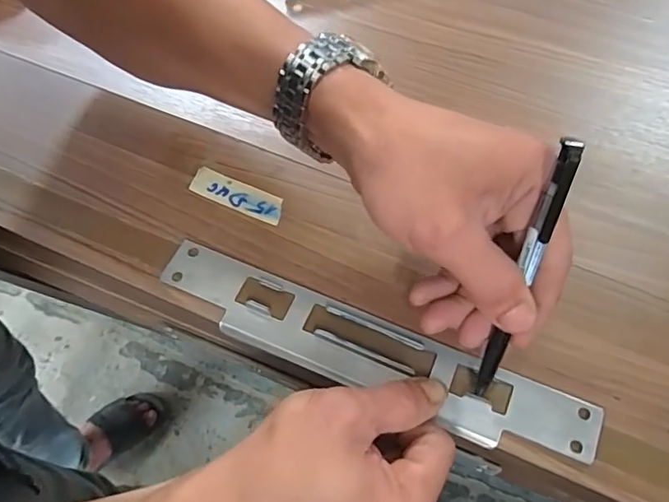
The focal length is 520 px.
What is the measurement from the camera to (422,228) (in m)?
0.22

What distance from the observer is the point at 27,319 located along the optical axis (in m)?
1.32

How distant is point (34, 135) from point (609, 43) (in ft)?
1.56

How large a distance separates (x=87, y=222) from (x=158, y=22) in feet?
0.44

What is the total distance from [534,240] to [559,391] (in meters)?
0.10

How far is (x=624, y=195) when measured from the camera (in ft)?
1.26

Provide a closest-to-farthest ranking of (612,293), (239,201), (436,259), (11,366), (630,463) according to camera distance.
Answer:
(436,259), (630,463), (612,293), (239,201), (11,366)

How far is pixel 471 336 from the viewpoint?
0.26 m

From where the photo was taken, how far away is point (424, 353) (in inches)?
11.42

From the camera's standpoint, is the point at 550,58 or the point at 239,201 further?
the point at 550,58

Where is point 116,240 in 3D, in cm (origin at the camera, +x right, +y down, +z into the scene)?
(-13.5, -0.6, 33.0)

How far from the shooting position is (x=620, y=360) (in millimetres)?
286

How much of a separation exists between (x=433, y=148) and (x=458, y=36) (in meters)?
0.30

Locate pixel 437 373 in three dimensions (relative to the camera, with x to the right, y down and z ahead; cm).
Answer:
(5.6, 6.7, 28.4)

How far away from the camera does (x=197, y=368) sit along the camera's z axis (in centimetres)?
126.6

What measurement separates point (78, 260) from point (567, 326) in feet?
0.96

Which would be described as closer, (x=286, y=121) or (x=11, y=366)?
(x=286, y=121)

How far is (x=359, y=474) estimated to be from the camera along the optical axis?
8.85 inches

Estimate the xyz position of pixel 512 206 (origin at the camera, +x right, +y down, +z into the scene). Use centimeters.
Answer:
(7.9, -1.9, 22.8)

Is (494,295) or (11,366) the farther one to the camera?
(11,366)

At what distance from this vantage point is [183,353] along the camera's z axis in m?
1.28

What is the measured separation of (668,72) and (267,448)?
17.71 inches

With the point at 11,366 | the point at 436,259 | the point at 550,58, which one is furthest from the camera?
the point at 11,366
